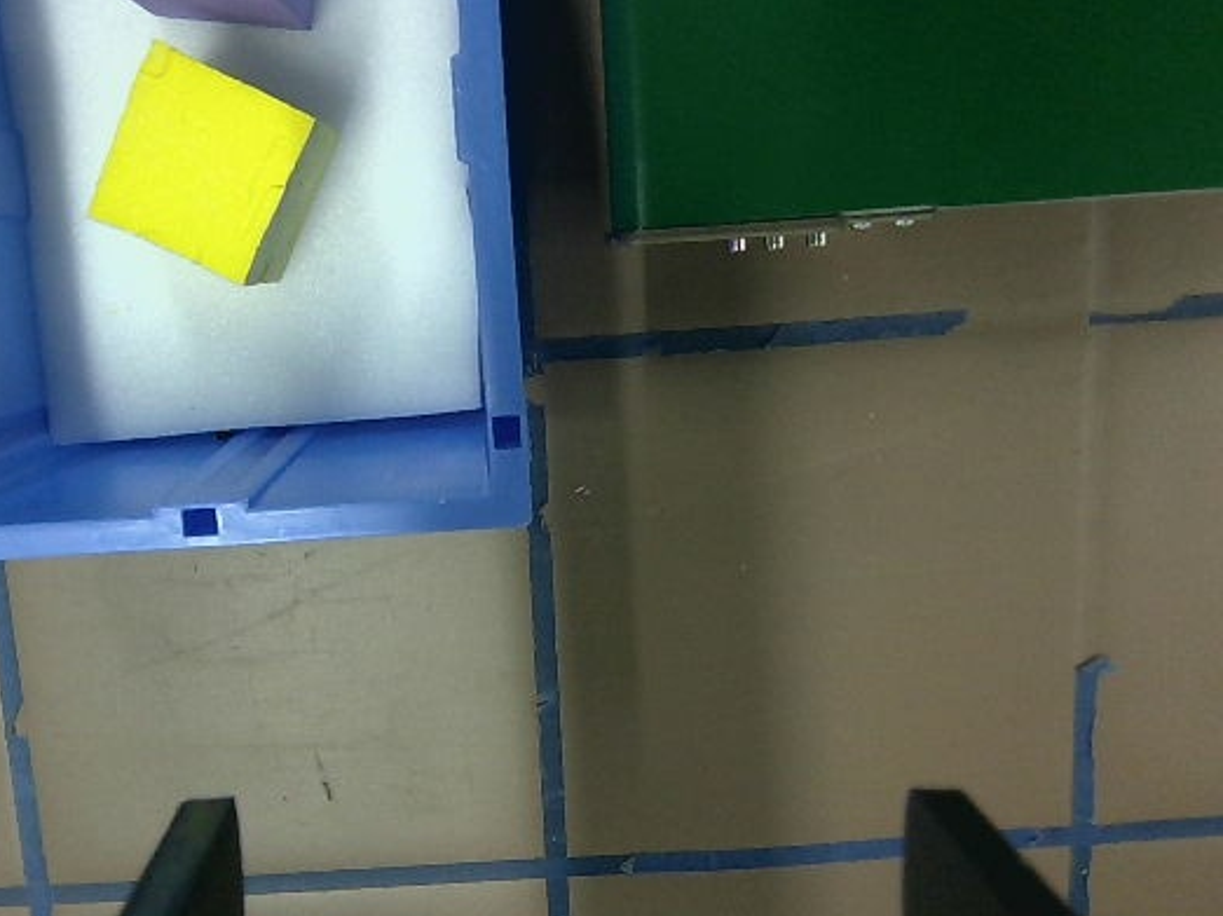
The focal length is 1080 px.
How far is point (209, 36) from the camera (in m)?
0.407
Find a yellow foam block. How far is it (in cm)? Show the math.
Position in the image: (216, 165)
Edges: (121, 127), (303, 209)
Apparent span = √((303 - 121)² + (209 - 127)²) = 200 px
Actual span ≈ 6.5 cm
Depth = focal length × actual span / apparent span = 1080 × 6.5 / 200 = 35.1 cm
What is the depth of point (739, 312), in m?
0.450
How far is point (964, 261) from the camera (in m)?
0.444
